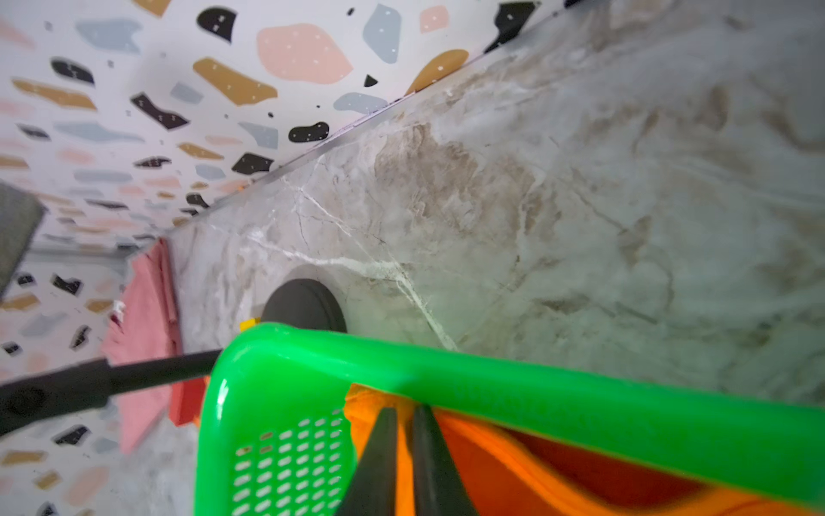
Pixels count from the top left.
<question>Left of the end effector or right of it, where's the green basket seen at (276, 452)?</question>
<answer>left</answer>
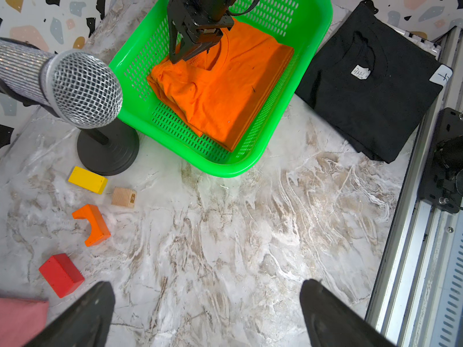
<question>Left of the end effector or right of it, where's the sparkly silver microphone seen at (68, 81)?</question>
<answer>left</answer>
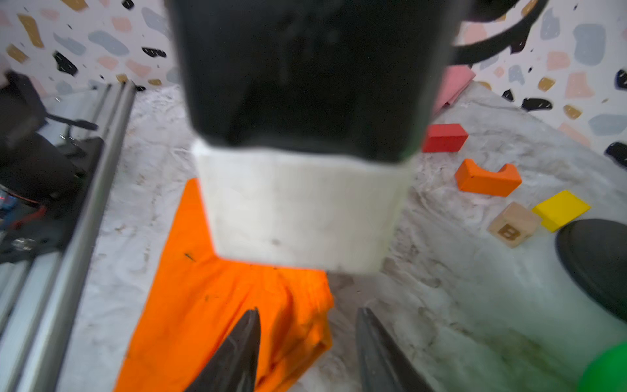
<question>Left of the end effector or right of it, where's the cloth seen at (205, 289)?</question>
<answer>left</answer>
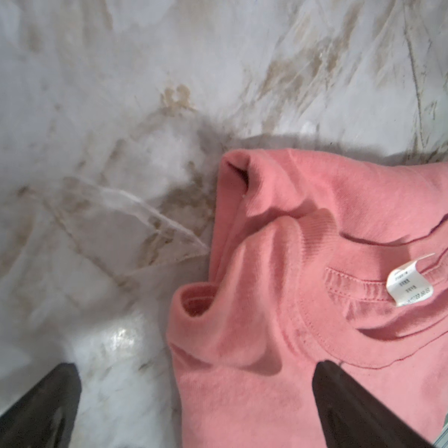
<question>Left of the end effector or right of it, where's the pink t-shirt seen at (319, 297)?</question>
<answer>right</answer>
